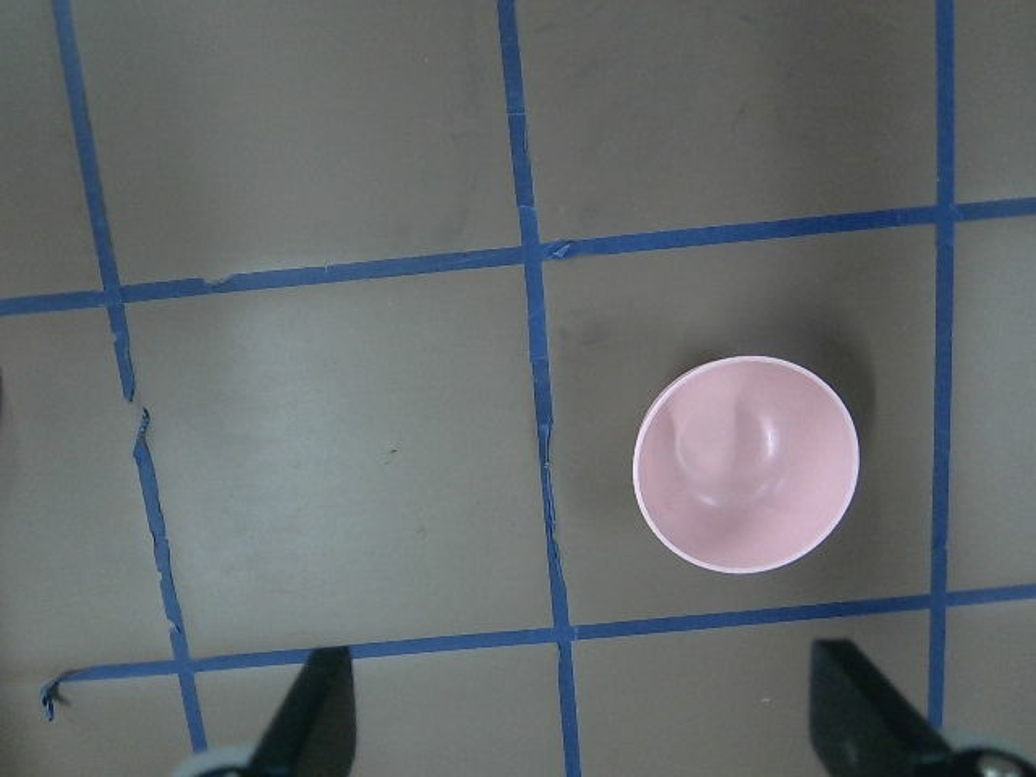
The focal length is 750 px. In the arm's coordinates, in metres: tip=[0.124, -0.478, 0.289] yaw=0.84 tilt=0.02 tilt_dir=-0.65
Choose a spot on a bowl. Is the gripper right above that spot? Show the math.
Bowl: pixel (747, 454)
Spot straight below the gripper: (544, 425)
Offset right in the image ≈ 0.121 m
Offset up in the image ≈ -0.020 m
Image right, in the arm's axes = (cos(yaw), sin(yaw)) = (cos(0.84), sin(0.84)) = (0.667, 0.745)
Image up, in the arm's axes = (-sin(yaw), cos(yaw)) = (-0.745, 0.667)
Move = offset right · image right + offset up · image up = 0.121 · (0.667, 0.745) + (-0.020) · (-0.745, 0.667) = (0.096, 0.077) m
New position = tip + move = (0.124, -0.478) + (0.096, 0.077) = (0.220, -0.401) m
Length of the move = √(0.096² + 0.077²) = 0.123 m
Lined up (within 0.02 m)? 0.123 ≥ 0.02, so no
